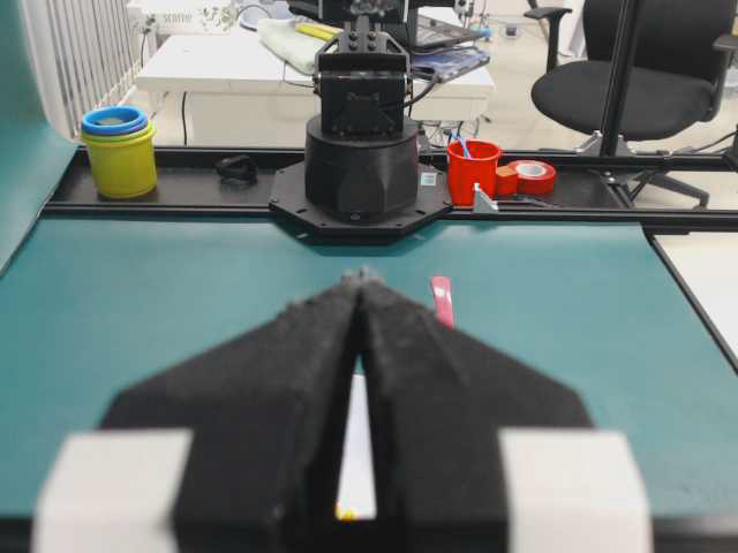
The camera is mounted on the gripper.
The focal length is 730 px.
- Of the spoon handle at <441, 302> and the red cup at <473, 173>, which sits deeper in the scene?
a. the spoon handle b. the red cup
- b.
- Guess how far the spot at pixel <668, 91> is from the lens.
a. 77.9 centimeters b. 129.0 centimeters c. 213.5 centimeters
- c.
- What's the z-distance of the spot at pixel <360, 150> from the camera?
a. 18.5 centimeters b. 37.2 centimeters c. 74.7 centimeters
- c.
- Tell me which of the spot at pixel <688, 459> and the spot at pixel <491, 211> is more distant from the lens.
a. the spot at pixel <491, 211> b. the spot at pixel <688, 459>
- a.
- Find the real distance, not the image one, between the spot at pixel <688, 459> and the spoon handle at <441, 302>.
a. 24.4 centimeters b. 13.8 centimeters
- a.
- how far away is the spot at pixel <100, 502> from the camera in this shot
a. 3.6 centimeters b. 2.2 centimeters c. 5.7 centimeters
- c.
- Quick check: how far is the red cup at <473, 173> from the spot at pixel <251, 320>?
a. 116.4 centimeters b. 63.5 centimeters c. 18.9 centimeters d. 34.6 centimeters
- d.
